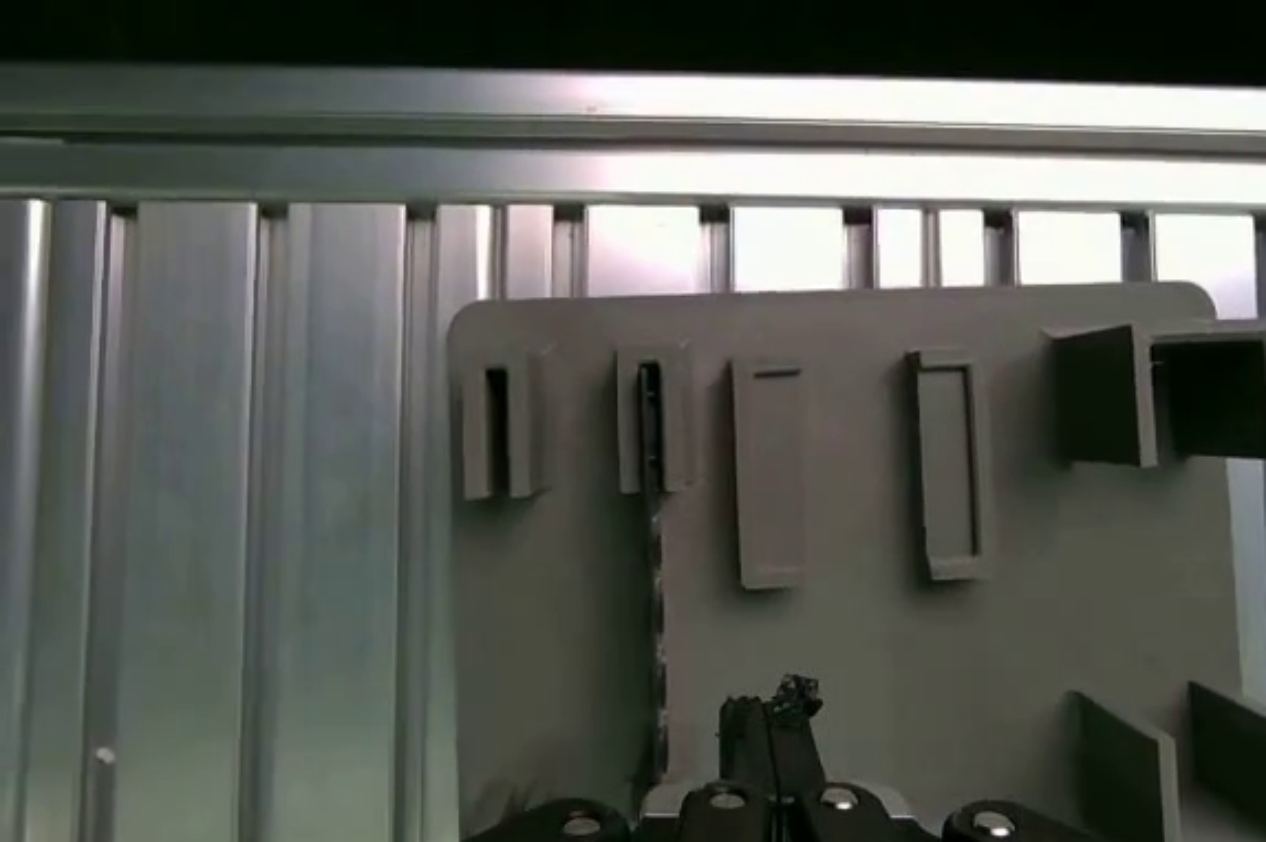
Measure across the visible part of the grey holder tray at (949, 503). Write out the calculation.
Real size ≈ 20.7 cm
Opposite edges: (457, 599), (1231, 581)
Apparent size = √((1231 - 457)² + (599 - 581)²) = 774 px
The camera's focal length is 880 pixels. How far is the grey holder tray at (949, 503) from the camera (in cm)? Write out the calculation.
Depth = focal length × real size / apparent size = 880 × 20.7 / 774 = 23.5 cm
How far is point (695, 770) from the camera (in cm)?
22.4
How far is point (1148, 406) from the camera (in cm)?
19.8
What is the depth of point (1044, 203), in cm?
24.6
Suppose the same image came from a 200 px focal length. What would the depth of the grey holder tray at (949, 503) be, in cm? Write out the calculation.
Depth = focal length × real size / apparent size = 200 × 20.7 / 774 = 5.3 cm
